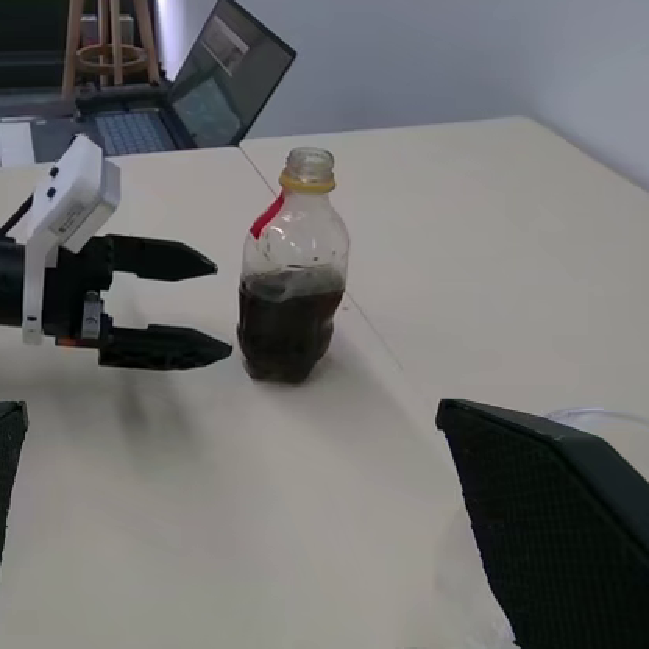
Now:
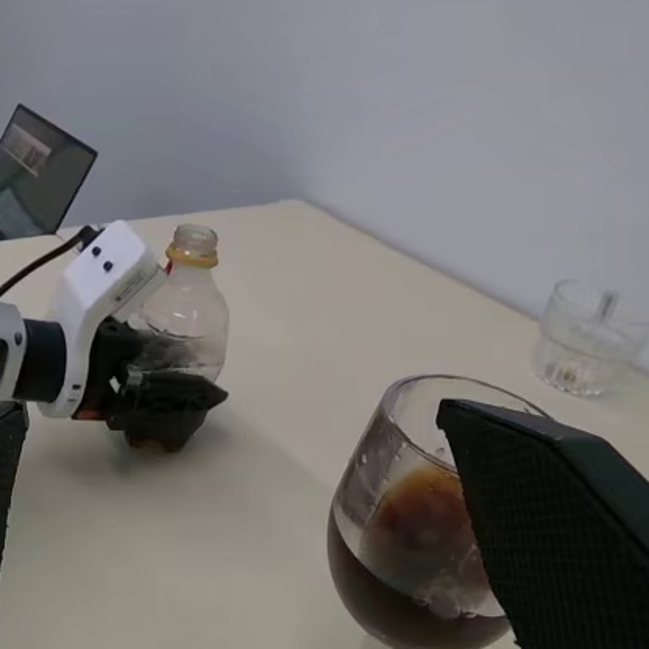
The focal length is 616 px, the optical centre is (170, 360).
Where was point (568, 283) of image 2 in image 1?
out of view
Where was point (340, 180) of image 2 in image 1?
[590, 93]
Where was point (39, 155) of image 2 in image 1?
[236, 51]
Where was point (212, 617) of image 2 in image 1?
[317, 582]
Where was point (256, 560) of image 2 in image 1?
[377, 534]
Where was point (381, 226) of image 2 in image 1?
[633, 156]
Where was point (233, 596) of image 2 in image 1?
[343, 566]
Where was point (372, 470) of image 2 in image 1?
hidden
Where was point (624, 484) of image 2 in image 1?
on the gripper
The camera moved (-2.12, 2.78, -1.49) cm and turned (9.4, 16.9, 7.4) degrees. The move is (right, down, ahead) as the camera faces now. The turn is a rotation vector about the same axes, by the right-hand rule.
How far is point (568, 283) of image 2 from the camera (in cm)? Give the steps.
In image 1: out of view, so can't triangulate
Depth ≈ 55.8 cm
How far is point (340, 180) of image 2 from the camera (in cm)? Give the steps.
In image 1: (590, 93)
Lens distortion: too large to triangulate
Depth ≈ 84.0 cm
